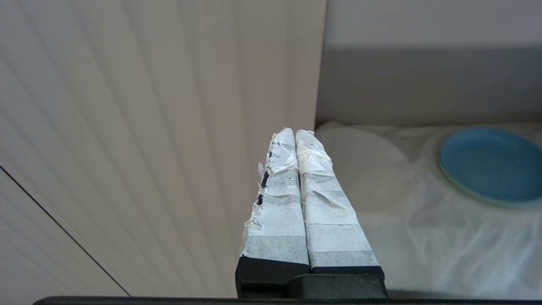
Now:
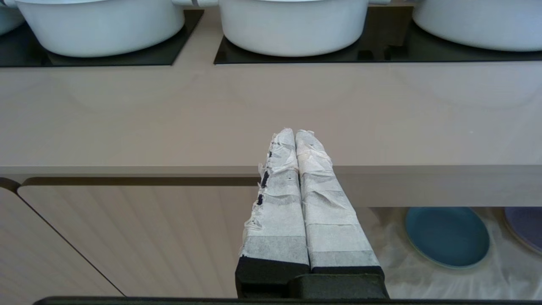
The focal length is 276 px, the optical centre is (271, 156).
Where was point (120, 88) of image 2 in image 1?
out of view
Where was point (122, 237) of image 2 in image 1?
[37, 118]
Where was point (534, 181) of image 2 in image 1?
out of view
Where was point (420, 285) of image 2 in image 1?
[466, 228]
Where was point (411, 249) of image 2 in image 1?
[450, 186]
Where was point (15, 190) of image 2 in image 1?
out of view
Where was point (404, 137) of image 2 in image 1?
out of view
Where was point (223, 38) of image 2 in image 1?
out of view
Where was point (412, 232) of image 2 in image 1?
[450, 167]
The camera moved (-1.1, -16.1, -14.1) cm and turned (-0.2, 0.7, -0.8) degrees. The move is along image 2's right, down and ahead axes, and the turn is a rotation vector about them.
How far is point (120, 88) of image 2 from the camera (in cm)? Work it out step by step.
Match in image 1: out of view, so can't triangulate
Depth by eye ≈ 42.3 cm
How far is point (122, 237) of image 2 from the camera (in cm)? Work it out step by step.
Match in image 1: (37, 118)
Lens distortion: small
With the camera's turn undone = (37, 118) rotated by (0.2, -0.7, 0.8) degrees = (32, 113)
Parallax in y = 113 - 237 = -124 px
Pixels from centre = 113 - 156 = -43 px
Depth = (focal length * move down - pixels from centre * move ahead) / parallax = (276 * (-16.1) - (-43) * (-14.1)) / (-124) = (-4443.6 - 606.3) / (-124) = -5049.9 / (-124) = 40.7 cm
